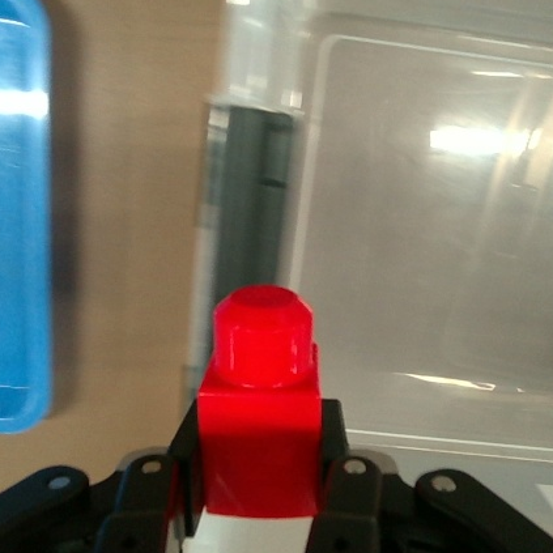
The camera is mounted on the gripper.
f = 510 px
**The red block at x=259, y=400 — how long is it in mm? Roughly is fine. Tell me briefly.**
Approximately 61 millimeters.

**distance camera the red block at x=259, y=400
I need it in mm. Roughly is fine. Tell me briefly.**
Estimated at 128 millimeters.

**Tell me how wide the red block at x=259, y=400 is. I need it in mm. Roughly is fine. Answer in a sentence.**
I'd estimate 32 millimeters.

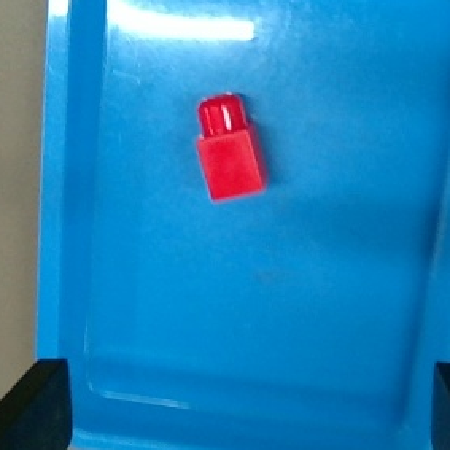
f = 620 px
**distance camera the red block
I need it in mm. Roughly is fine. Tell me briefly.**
Estimated at 353 millimeters.

